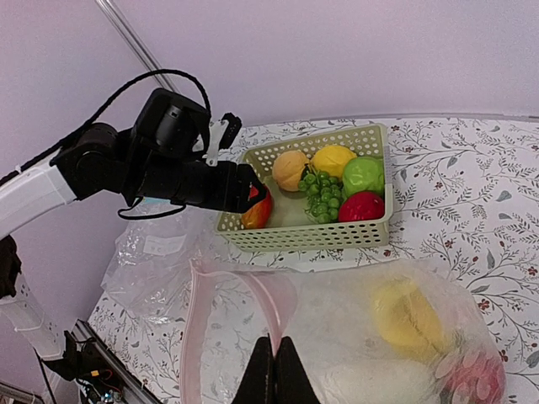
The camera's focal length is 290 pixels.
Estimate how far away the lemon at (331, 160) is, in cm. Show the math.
Actual size ≈ 5.5 cm
Edge pixels: (325, 171), (341, 146)
Apparent size = √((341 − 325)² + (171 − 146)²) = 30 px
Depth = focal length × actual size / apparent size = 290 × 5.5 / 30 = 53.2 cm
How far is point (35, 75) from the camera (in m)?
0.502
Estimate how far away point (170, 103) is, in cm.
27.3
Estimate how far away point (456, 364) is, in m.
0.227
